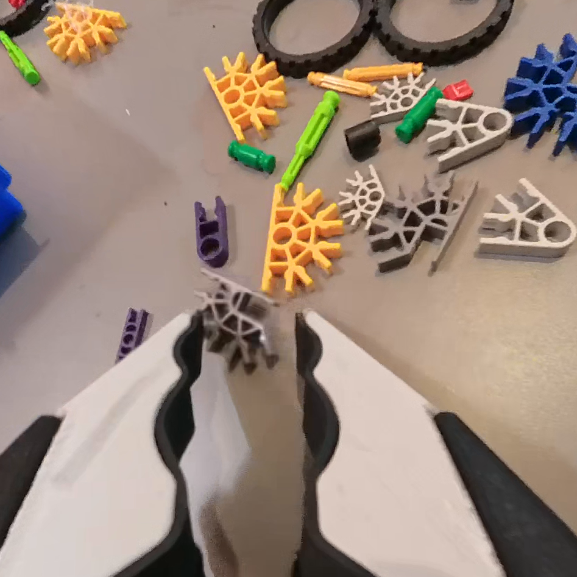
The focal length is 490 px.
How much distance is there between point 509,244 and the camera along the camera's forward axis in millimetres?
144

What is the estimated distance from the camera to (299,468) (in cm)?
13.6

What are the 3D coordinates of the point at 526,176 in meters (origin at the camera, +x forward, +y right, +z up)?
(0.158, 0.069, 0.030)

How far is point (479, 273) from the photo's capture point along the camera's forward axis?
0.488ft

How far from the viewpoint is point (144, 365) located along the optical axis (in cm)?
10.5

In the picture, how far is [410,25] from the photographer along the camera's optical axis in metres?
0.190

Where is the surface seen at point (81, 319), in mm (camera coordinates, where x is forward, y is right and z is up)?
(173, -75, -13)

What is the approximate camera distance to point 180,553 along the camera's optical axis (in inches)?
2.52

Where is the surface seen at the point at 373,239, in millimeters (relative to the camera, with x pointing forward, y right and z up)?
(154, 25, 12)

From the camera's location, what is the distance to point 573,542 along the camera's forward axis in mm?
67

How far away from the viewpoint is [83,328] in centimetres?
17.1

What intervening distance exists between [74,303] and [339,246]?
0.098 metres

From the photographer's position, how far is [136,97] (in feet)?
0.684
